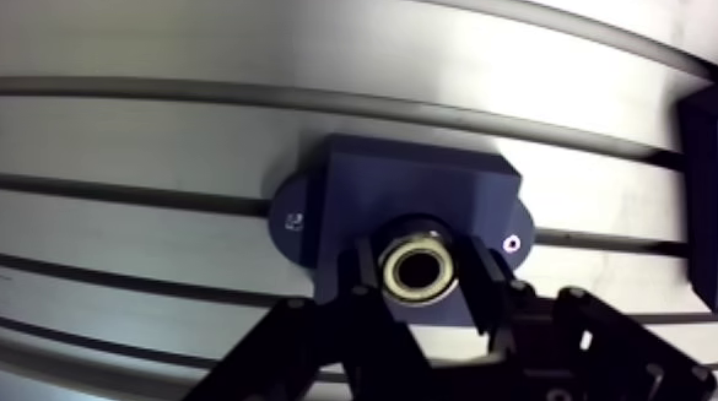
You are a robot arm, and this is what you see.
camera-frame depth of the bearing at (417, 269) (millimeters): 181
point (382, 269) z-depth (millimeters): 174
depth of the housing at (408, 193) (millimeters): 176
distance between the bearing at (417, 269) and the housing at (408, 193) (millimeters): 30
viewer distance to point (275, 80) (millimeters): 179
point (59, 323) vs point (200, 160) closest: point (200, 160)
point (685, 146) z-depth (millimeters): 195
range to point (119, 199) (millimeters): 200
